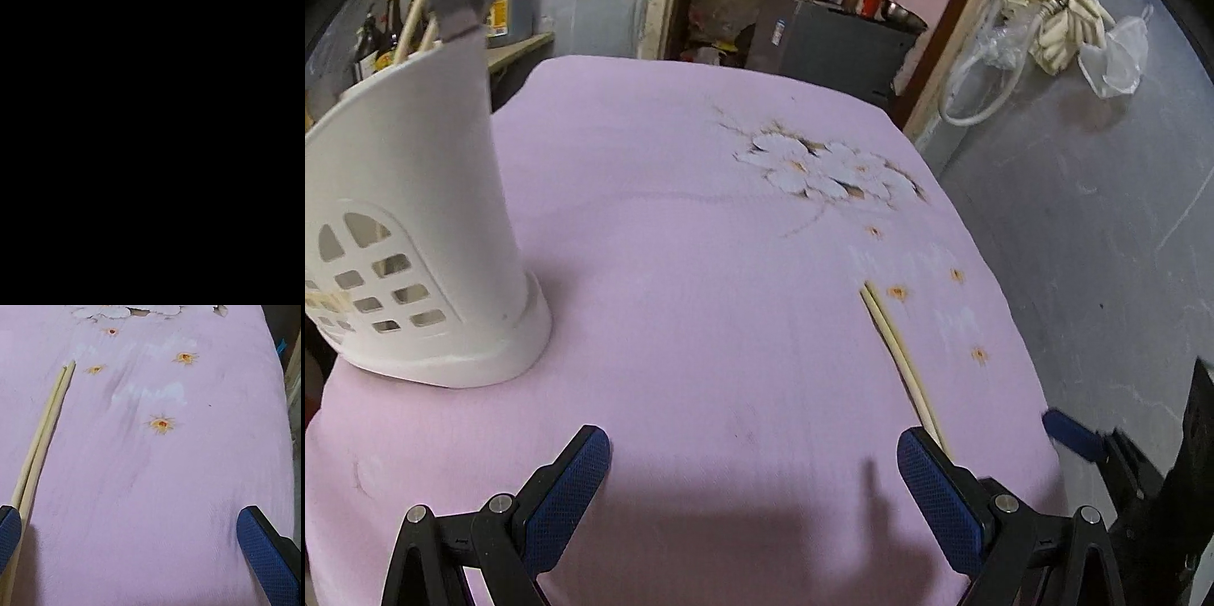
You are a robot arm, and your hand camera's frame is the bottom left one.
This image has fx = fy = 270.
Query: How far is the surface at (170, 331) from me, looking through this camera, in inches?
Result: 8.6 in
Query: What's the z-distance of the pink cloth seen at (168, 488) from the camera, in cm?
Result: 13.4 cm
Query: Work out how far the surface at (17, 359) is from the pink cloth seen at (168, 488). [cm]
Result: 17.2 cm
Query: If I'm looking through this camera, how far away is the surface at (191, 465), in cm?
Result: 14.2 cm
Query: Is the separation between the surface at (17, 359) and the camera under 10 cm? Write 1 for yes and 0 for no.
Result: 0
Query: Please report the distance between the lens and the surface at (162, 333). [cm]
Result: 21.6 cm
